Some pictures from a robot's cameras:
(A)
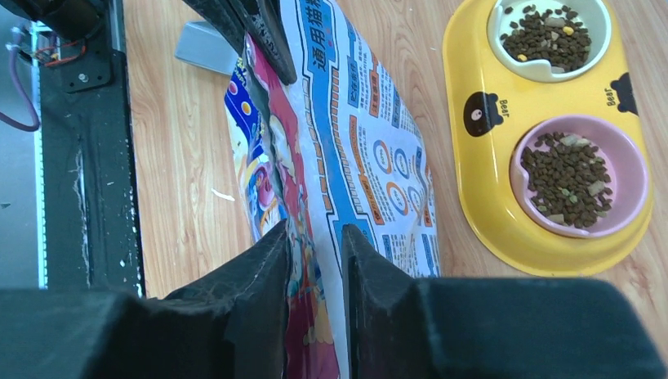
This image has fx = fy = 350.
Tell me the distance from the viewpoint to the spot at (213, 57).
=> 44.8 cm
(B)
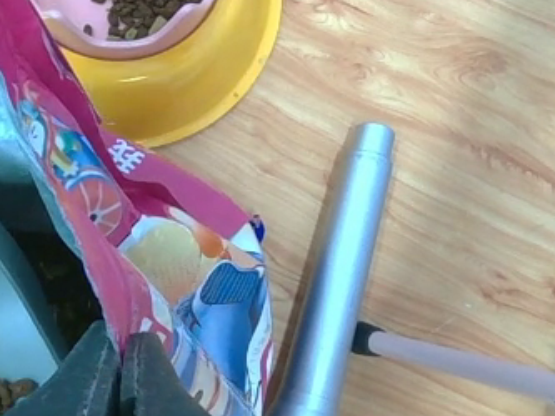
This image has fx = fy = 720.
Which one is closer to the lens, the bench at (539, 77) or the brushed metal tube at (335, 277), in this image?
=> The brushed metal tube
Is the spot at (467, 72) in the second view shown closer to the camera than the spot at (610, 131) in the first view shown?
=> No
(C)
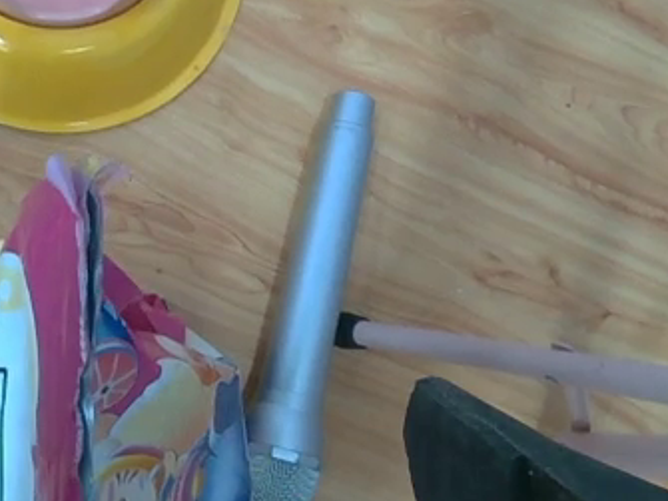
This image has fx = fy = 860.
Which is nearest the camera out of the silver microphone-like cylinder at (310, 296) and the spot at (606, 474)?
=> The spot at (606, 474)
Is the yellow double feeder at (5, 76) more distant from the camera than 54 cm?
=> No
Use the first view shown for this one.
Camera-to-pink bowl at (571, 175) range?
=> 37.2 cm
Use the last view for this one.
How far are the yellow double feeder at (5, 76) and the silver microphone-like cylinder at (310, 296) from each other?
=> 19.9 cm
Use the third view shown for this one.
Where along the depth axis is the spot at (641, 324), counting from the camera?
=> 53.5 cm
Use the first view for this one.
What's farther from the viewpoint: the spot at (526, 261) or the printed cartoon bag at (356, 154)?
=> The spot at (526, 261)
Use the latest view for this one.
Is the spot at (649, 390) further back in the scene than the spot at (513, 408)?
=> No
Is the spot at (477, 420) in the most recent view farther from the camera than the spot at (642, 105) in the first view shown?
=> No
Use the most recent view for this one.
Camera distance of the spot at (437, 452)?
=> 13.1 cm
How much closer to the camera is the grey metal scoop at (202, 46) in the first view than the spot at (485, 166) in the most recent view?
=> 8.0 cm
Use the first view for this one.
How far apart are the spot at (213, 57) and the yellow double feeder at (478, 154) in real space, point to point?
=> 34.8 cm
